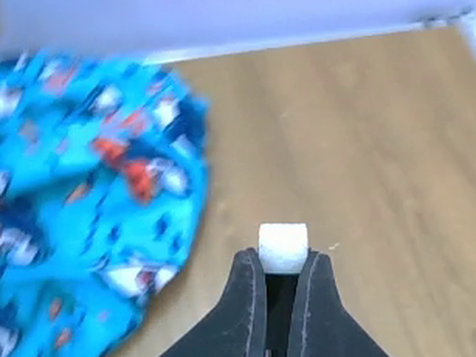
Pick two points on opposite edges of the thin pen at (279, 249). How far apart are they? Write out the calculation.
Physical size ≈ 1.2 cm
Edges: (258, 249), (309, 249)
Size in the image = 309 − 258 = 51 px
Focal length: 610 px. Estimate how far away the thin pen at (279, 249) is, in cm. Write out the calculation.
Distance = focal length × physical size ÷ size in the image = 610 × 1.2 ÷ 51 = 14.4 cm
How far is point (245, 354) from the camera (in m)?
0.086
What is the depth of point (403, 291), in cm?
51.2
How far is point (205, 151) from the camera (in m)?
0.574
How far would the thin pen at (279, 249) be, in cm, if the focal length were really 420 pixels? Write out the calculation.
Distance = focal length × physical size ÷ size in the image = 420 × 1.2 ÷ 51 = 9.9 cm
